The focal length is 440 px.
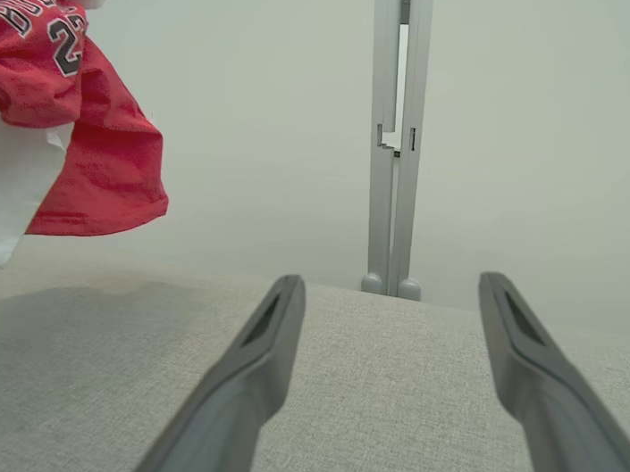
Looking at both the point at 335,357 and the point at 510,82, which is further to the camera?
the point at 510,82

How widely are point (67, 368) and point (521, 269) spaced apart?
0.627 meters

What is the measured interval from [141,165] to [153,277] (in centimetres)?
14.9

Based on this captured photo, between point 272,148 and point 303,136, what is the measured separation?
0.065 m

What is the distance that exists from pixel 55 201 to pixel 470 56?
542mm

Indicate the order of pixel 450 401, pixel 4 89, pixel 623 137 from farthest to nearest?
pixel 623 137 → pixel 450 401 → pixel 4 89

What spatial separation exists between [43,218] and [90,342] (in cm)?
10.7

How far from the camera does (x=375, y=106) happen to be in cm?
69.8

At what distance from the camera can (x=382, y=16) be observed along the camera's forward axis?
649mm

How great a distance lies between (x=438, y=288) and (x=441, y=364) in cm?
43.4

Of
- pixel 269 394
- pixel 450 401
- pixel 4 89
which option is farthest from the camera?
pixel 450 401

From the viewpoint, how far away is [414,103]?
0.672m

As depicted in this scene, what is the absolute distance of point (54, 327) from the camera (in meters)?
0.412

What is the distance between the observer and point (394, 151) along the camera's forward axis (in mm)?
711

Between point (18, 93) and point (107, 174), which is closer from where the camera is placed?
point (18, 93)

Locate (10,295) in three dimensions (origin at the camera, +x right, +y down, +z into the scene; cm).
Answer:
(-30.0, 6.0, 47.3)

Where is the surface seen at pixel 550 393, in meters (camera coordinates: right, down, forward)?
(0.040, 0.027, 0.069)

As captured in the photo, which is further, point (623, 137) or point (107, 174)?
point (623, 137)

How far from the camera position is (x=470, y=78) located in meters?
0.628

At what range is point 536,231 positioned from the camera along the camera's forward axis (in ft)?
2.176

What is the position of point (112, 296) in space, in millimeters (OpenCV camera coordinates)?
(-199, 61, 464)

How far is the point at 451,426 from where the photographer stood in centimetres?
28.1

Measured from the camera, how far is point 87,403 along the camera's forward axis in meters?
0.319
